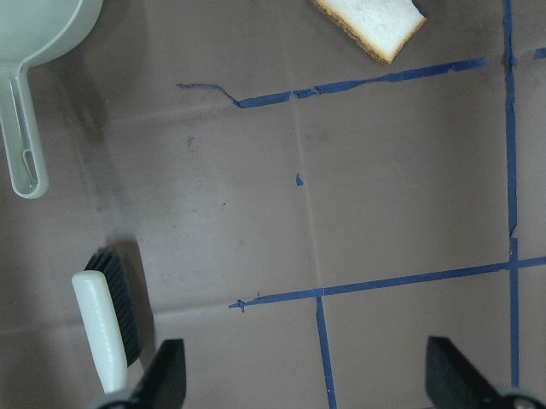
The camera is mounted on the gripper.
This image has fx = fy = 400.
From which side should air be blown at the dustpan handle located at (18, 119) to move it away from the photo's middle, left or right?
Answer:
right
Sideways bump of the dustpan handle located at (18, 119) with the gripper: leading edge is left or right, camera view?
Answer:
left
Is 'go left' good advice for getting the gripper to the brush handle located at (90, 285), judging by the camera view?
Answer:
yes
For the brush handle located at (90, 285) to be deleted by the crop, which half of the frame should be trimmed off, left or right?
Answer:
left
